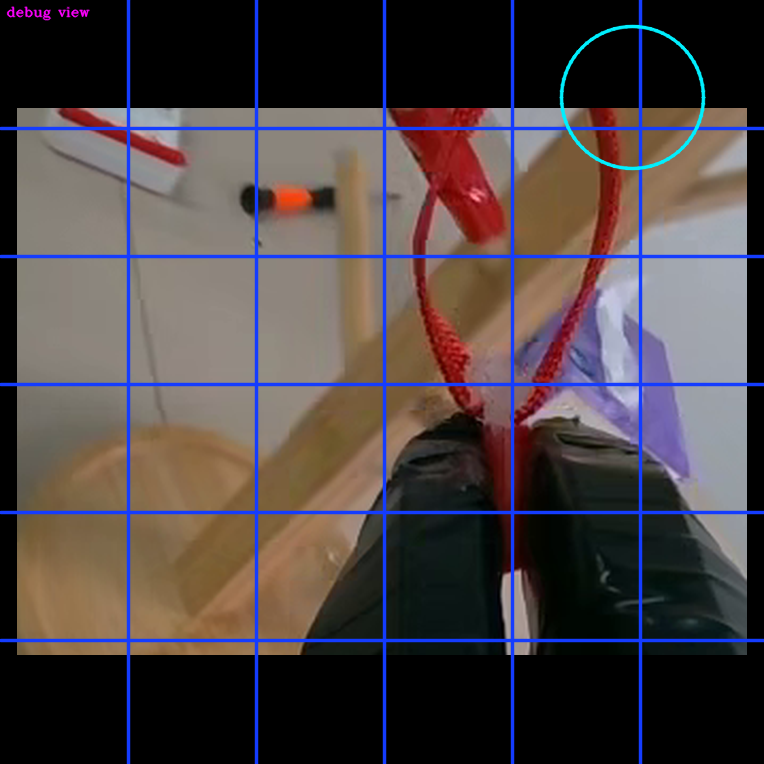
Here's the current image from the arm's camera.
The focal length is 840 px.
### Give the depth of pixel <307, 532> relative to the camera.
230 mm

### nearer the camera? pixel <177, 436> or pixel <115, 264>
pixel <177, 436>

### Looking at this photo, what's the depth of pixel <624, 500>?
73 mm

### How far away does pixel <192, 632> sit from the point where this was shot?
267 mm

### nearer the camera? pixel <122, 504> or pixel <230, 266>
pixel <122, 504>

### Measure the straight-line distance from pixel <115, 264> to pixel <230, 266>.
61 mm

